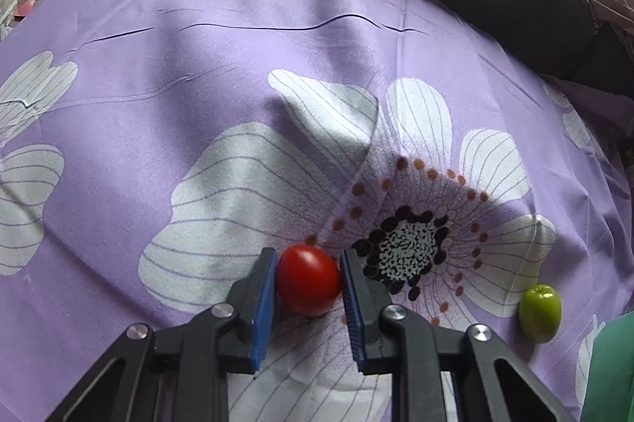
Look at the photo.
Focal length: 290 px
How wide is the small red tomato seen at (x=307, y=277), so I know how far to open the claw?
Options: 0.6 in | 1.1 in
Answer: 1.1 in
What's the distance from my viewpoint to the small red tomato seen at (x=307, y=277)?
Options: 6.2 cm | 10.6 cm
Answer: 10.6 cm
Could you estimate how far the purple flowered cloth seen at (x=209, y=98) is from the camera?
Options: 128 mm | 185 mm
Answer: 128 mm
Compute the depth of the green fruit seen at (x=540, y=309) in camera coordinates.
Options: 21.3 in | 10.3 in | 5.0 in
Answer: 5.0 in
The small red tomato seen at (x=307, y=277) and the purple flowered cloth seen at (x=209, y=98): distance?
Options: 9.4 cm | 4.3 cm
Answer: 9.4 cm
